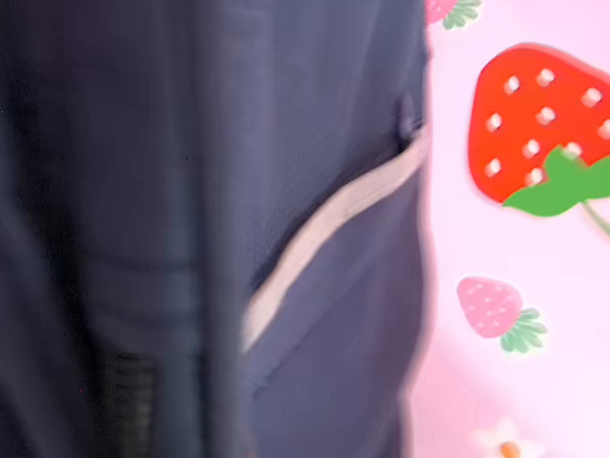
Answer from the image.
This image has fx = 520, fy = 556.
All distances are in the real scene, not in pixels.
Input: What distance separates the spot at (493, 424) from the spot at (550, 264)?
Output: about 17.9 cm
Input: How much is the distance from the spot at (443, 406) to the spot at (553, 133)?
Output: about 32.1 cm
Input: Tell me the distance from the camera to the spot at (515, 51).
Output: about 68.9 cm
